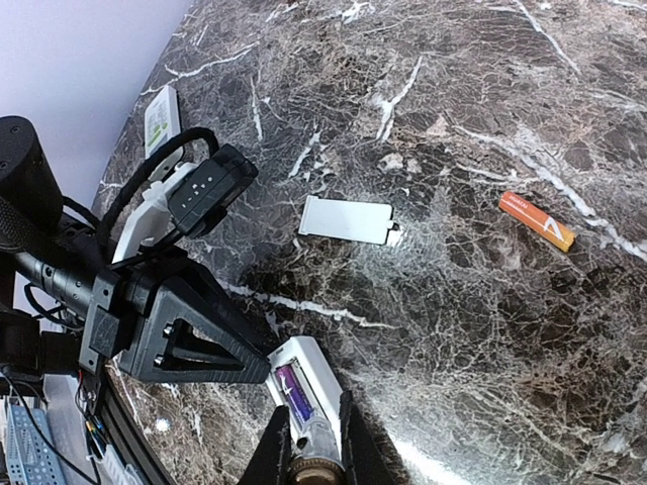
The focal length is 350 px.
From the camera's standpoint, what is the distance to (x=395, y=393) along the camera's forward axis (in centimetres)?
17.3

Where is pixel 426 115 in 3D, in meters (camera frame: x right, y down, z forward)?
(0.070, -0.079, 0.198)

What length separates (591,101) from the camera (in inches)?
5.44

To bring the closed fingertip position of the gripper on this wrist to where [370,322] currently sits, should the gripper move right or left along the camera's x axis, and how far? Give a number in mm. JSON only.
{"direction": "right", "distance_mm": 32}

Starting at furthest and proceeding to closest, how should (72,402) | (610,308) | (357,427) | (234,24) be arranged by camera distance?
(72,402)
(234,24)
(610,308)
(357,427)

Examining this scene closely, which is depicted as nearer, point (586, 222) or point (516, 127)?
point (586, 222)

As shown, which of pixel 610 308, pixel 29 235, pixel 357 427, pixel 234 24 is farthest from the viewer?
pixel 234 24

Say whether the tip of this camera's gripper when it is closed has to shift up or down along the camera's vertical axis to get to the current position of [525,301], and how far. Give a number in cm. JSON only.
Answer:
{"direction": "up", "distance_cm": 2.3}

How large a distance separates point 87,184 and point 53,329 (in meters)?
0.288

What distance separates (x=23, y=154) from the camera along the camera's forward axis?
0.124 meters

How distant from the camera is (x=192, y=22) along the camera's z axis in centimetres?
45.2

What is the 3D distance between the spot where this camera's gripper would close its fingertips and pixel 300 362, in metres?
0.096

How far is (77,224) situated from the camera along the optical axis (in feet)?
0.635

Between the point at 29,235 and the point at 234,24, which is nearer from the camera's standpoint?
the point at 29,235

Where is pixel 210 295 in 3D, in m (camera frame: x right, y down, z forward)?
(-0.063, 0.032, 0.205)

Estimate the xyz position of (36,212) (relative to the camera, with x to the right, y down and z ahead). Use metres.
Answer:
(-0.151, -0.017, 0.147)

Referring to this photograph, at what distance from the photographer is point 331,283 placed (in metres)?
0.211

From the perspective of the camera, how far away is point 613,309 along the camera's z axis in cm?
11.9

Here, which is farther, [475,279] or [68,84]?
[68,84]

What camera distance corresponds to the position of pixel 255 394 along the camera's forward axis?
226 millimetres

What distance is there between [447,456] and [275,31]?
0.381m

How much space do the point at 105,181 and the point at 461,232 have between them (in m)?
0.533

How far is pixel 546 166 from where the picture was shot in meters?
0.151

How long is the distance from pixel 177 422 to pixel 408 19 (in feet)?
1.277

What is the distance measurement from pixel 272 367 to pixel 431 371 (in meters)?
0.093

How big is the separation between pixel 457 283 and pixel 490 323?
28 mm

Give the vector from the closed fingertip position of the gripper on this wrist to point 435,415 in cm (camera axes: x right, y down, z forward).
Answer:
(6.3, 3.8, 6.4)
